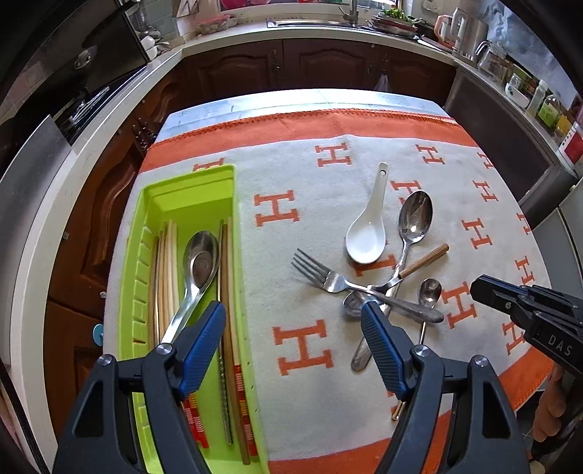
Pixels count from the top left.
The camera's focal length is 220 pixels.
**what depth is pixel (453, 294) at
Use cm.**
19.2 centimeters

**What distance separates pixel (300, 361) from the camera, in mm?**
174 millimeters

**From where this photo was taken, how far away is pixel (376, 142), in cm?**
29.9 centimeters

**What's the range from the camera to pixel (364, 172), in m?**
0.269 meters

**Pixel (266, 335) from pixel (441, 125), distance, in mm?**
502 millimeters

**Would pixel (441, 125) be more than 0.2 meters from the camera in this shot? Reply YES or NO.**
YES

